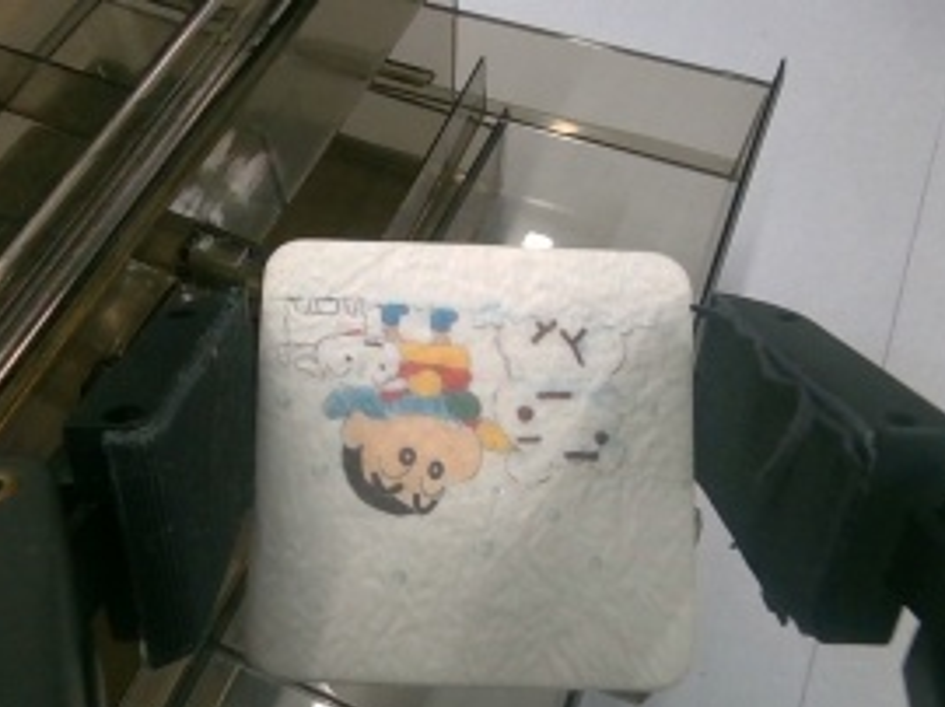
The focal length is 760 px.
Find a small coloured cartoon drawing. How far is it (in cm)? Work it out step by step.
Pixel: (421, 435)
Endpoints: (344, 435), (469, 382)
Size in the image = √((469 − 344)² + (435 − 382)²) = 136 px
Physical size ≈ 1.6 cm
Distance = focal length × physical size / size in the image = 760 × 1.6 / 136 = 8.9 cm
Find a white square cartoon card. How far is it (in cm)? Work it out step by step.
Pixel: (477, 533)
Endpoints: (466, 685), (483, 245)
Size in the image = √((483 − 466)² + (685 − 245)²) = 440 px
Physical size ≈ 5.2 cm
Distance = focal length × physical size / size in the image = 760 × 5.2 / 440 = 9.0 cm
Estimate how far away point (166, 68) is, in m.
0.11
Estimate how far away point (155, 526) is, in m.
0.07
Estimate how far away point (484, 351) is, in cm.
9.0
